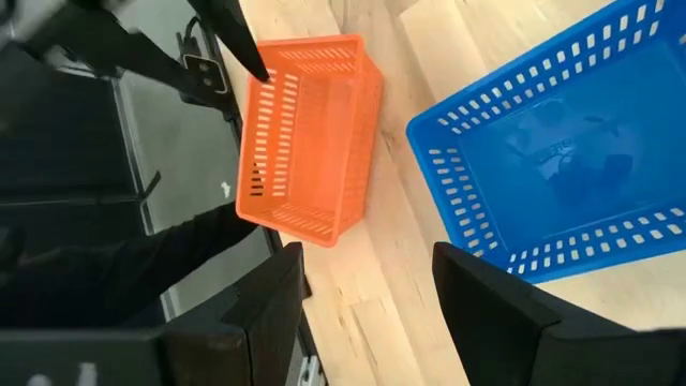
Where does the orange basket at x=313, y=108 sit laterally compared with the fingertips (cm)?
My estimate is 4 cm to the left.
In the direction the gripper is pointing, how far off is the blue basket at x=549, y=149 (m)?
0.13 m more.
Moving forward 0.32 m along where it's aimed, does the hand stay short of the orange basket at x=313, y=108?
no
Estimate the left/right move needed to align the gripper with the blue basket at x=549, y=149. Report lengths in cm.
Approximately 13 cm to the right.
